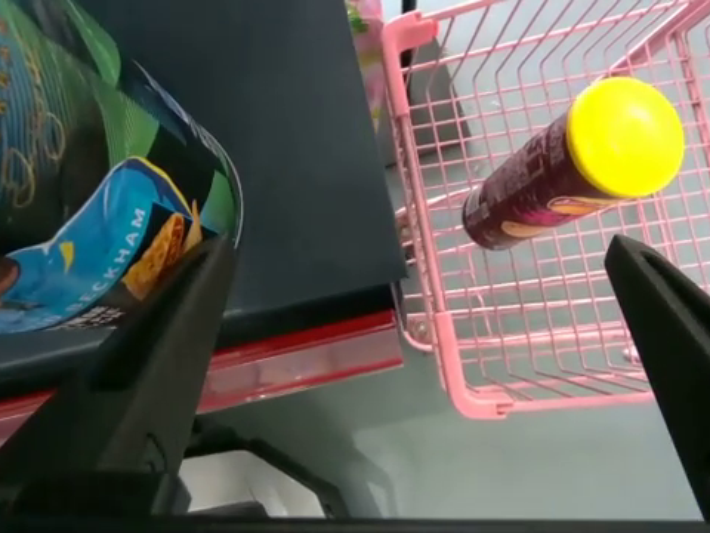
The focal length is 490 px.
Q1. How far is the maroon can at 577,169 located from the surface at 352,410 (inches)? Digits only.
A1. 32.7

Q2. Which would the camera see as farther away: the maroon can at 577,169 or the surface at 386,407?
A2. surface at 386,407

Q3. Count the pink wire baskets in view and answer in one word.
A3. One

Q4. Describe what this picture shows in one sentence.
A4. Seen from above between two dark gripper fingers, a dark shelf with a red front edge holds colorful snack packaging on the left, and a pink wire basket containing a dark canister with a yellow lid is on the right.

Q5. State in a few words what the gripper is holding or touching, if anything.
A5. Nothing that can be seen clearly

